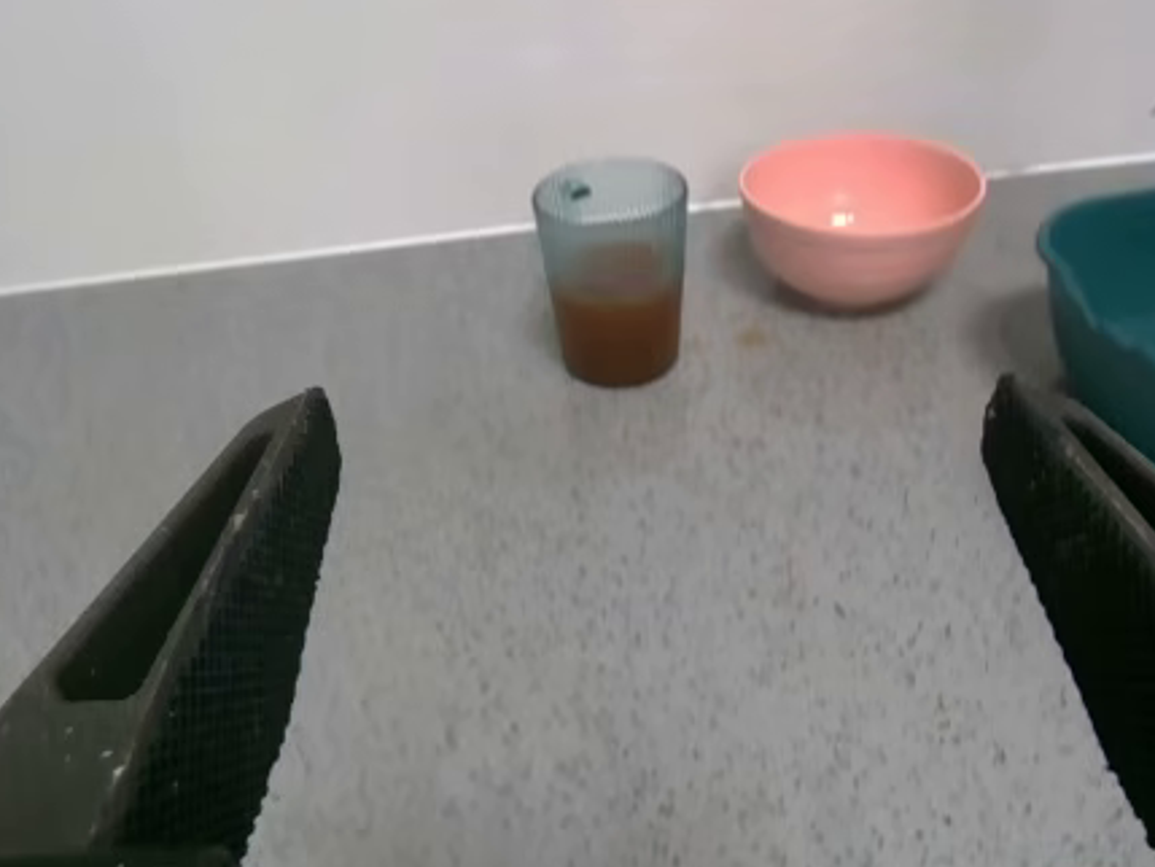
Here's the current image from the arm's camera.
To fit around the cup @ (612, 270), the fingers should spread 7.3 cm.
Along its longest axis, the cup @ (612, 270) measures 13.0 cm.
